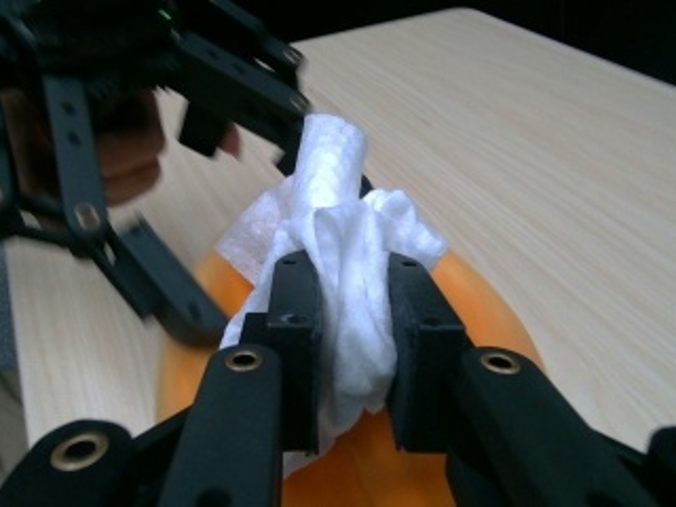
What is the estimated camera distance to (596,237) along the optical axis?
1.024ft

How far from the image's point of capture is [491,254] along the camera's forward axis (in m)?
0.297

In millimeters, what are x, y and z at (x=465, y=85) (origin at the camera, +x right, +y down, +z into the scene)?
(126, -168, 469)

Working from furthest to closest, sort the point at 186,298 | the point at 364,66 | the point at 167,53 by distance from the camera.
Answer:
the point at 364,66
the point at 167,53
the point at 186,298

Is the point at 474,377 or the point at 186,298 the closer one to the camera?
the point at 474,377

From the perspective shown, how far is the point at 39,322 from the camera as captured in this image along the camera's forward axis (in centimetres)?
24.0

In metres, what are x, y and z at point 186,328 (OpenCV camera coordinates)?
(-0.039, 0.019, 0.114)

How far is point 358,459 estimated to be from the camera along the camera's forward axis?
92mm

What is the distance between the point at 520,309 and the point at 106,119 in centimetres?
22.9

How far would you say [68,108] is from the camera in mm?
124

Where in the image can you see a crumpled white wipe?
[339, 263]

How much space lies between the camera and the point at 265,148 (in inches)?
14.78

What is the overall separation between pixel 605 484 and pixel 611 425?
20.5cm

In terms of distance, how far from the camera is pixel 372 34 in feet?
1.861

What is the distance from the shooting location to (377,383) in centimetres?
7.9

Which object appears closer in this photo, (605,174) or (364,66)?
(605,174)

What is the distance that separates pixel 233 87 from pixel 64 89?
0.052 m

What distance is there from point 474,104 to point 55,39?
38.6cm
